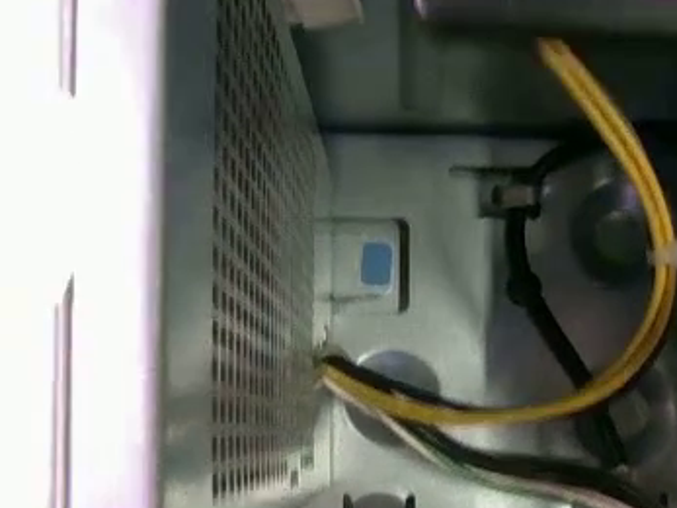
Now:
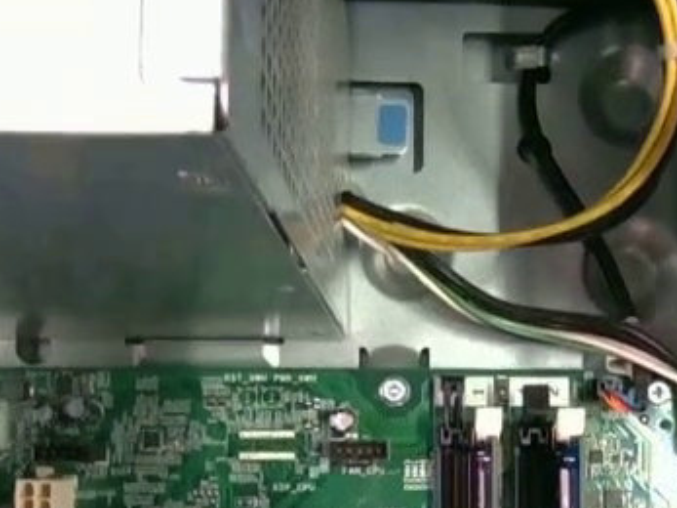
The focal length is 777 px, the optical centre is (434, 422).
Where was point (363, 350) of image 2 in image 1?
[347, 499]
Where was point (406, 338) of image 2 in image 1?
[391, 484]
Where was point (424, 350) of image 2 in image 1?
[409, 499]
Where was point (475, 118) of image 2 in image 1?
[461, 255]
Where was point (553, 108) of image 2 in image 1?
[542, 242]
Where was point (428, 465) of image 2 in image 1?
out of view
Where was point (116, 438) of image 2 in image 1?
out of view
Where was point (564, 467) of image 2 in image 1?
out of view
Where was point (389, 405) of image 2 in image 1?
out of view
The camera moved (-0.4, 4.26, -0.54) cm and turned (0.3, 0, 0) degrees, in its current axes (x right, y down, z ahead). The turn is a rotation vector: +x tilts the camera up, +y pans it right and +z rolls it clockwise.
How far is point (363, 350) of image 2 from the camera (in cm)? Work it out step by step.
Match in image 1: (347, 499)
Lens distortion: small
With the camera's turn undone = (347, 499) rotated by (-0.3, 0, 0) degrees = (347, 503)
Disparity in y = 503 - 350 = 153 px
Pixels from centre = 503 - 422 = 81 px
Depth = (focal length * move down - pixels from centre * move ahead) / disparity = (777 * 4.26 - 81 * (-0.54)) / 153 = (3310.02 - (-43.74)) / 153 = 3353.76 / 153 = 21.9 cm
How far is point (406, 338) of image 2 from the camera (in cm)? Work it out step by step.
Match in image 1: (391, 484)
Lens distortion: small
With the camera's turn undone = (391, 484) rotated by (-0.3, 0, 0) degrees = (391, 488)
Disparity in y = 488 - 338 = 150 px
Pixels from centre = 488 - 422 = 66 px
Depth = (focal length * move down - pixels from centre * move ahead) / disparity = (777 * 4.26 - 66 * (-0.54)) / 150 = (3310.02 - (-35.64)) / 150 = 3345.66 / 150 = 22.3 cm
